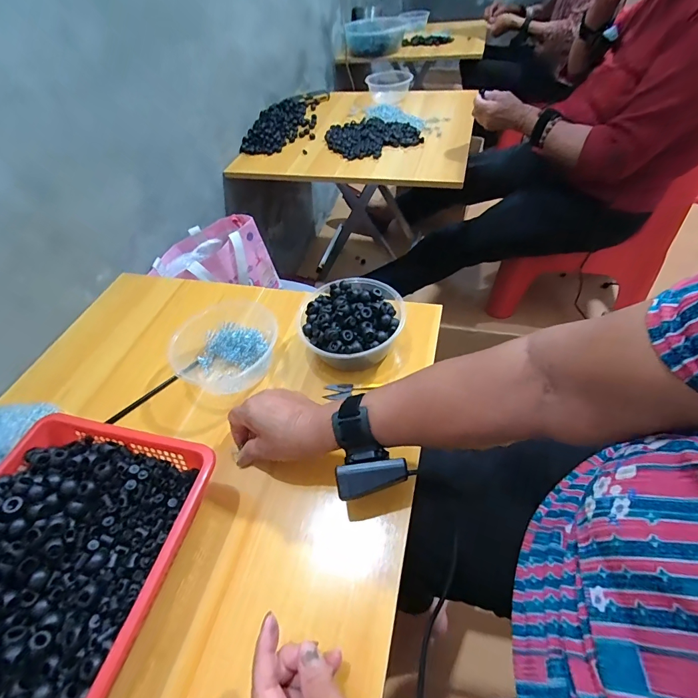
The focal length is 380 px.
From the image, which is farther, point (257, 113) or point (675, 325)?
point (257, 113)

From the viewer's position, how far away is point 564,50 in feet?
4.478

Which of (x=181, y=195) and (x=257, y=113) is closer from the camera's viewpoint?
(x=181, y=195)

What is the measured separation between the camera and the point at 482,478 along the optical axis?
1.264ft

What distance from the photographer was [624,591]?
21.2 centimetres

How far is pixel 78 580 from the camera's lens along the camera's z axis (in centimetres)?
33.3

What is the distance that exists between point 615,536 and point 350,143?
0.963 meters

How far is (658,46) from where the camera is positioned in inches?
26.99

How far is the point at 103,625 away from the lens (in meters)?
0.314

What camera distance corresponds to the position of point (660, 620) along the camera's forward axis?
192mm

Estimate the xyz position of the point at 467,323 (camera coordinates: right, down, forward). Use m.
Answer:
(0.420, -0.089, 1.336)

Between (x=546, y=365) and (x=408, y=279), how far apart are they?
84.3 cm

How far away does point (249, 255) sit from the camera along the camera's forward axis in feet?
2.691

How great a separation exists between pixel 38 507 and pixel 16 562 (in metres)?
0.044

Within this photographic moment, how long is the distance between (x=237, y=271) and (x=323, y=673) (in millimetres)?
677

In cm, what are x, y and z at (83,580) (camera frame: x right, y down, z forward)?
(-23.5, 20.5, 33.4)

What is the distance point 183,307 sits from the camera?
61.3 cm

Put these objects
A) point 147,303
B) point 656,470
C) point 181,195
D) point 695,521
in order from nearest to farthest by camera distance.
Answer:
point 695,521 < point 656,470 < point 147,303 < point 181,195

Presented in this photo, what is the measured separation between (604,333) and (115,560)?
44.9 cm

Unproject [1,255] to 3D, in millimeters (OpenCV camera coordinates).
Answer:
(-491, -133, 533)

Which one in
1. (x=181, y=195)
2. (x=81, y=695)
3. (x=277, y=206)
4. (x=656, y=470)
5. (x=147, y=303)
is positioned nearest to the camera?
(x=656, y=470)

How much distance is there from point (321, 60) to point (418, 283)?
922mm

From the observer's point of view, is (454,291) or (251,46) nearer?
(251,46)
